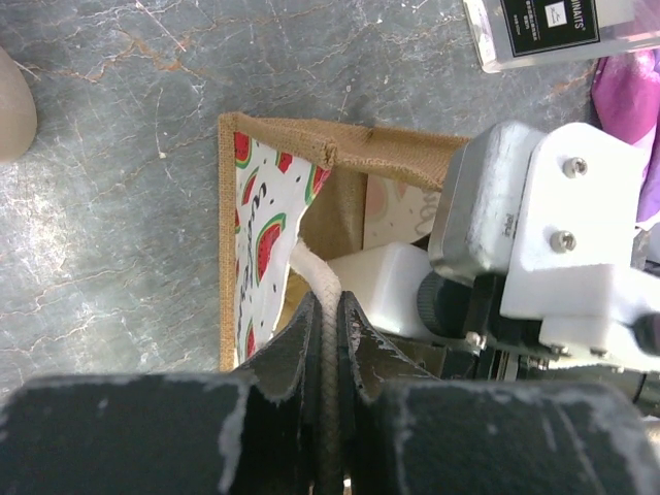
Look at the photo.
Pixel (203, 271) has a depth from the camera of 31.5 cm.
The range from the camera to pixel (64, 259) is 27.1 cm.
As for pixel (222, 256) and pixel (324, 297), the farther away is pixel (222, 256).
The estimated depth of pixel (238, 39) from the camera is 28.3 cm.
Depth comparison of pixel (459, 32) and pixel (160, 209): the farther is pixel (459, 32).
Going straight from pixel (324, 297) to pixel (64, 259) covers 23.0 cm.
